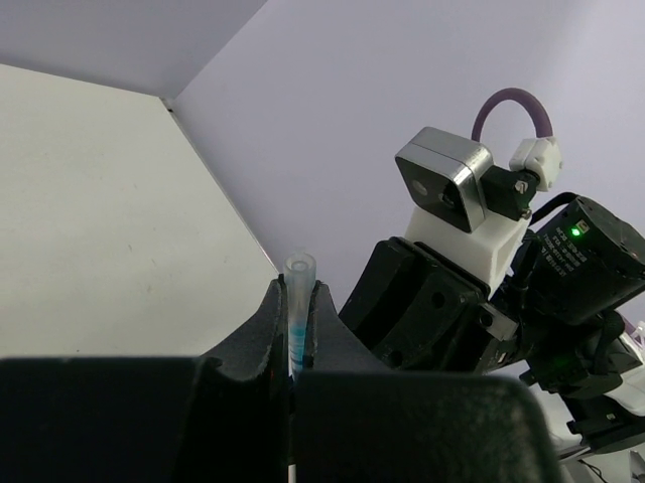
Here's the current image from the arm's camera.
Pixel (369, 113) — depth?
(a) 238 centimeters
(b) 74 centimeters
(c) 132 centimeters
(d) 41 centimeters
(b)
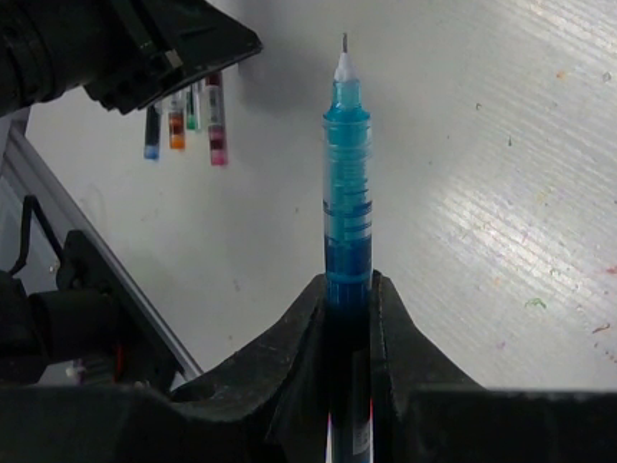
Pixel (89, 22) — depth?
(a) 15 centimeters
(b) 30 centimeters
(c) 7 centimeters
(b)
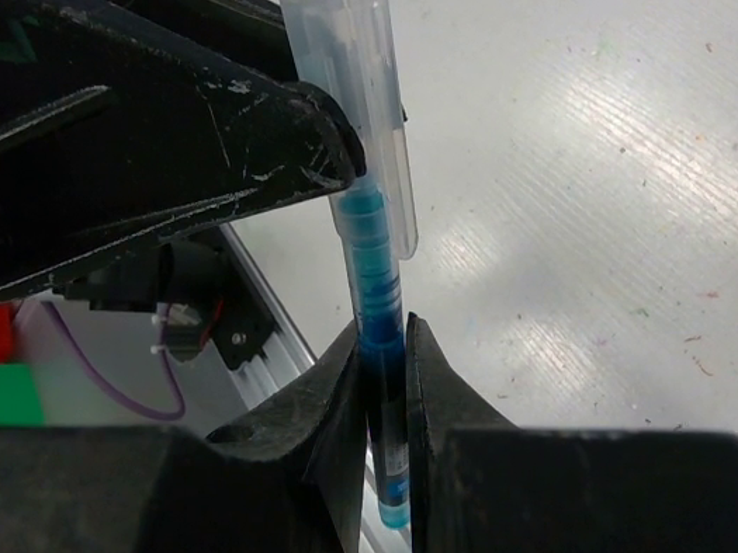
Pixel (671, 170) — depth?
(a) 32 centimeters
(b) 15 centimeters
(a)
